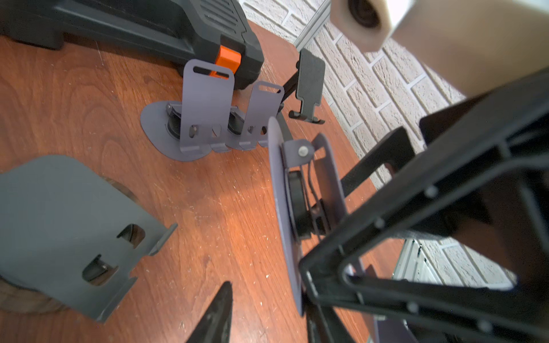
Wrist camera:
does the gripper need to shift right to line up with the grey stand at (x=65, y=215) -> Nope
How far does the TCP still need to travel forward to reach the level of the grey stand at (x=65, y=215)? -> ~1.6 in
